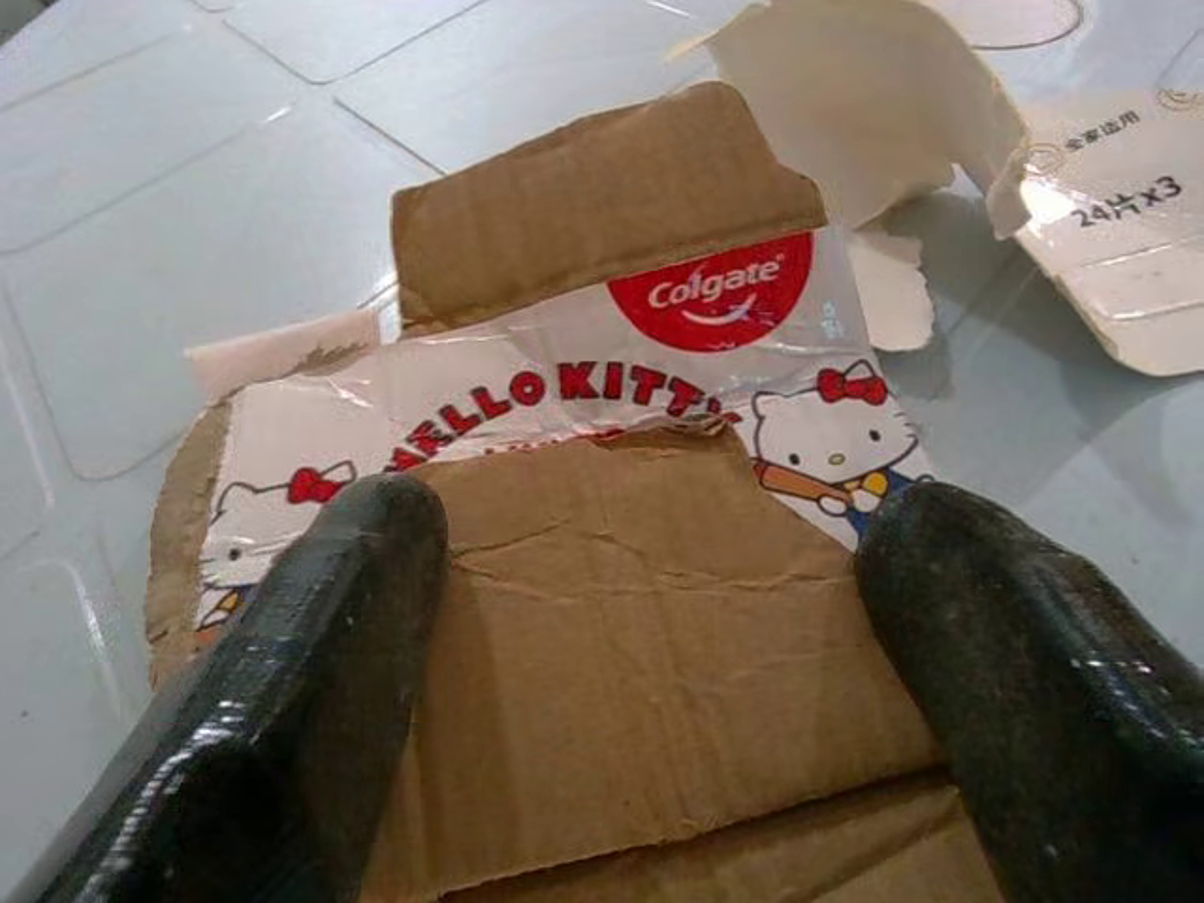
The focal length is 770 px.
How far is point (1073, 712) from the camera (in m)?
0.063
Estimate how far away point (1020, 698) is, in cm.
6.9
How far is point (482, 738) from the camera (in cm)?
9.0
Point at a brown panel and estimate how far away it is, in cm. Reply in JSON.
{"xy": [640, 640], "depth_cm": 9.7}
